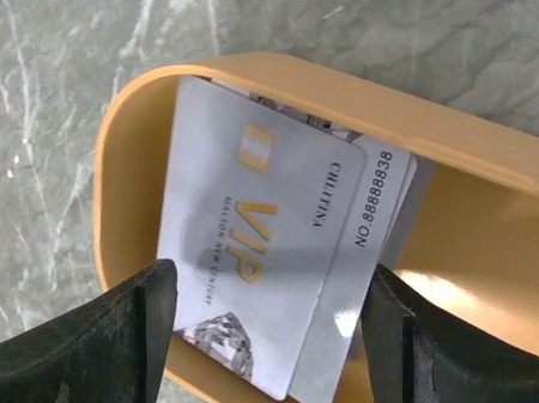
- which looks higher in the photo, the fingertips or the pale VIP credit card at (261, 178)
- The pale VIP credit card at (261, 178).
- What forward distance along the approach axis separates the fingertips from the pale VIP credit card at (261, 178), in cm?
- 1.0 centimeters.
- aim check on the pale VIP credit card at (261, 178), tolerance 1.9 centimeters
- No.
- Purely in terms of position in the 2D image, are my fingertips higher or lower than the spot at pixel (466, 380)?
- Higher.
